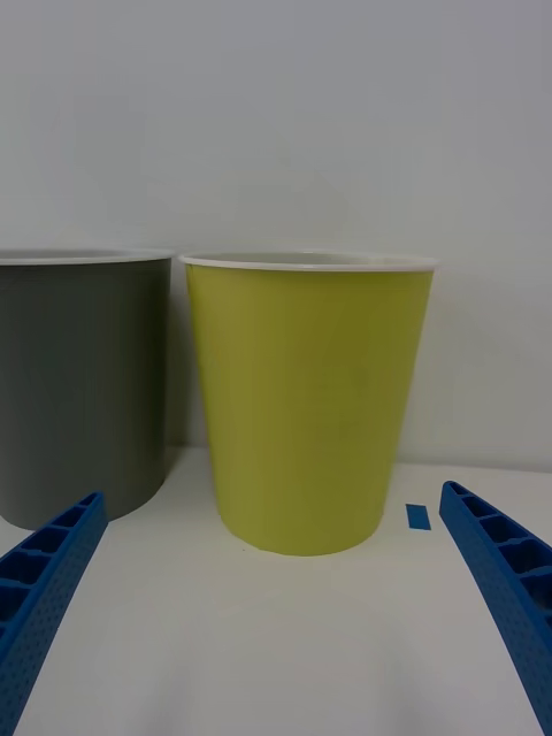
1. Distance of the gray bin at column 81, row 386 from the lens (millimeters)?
347 millimeters
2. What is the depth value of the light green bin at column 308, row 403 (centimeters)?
31.4 centimeters
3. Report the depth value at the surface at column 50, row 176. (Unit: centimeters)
44.9 centimeters
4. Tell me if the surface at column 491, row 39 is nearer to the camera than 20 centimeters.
no
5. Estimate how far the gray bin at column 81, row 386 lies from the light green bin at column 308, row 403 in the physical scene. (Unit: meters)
0.176 meters
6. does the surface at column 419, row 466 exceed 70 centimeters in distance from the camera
no
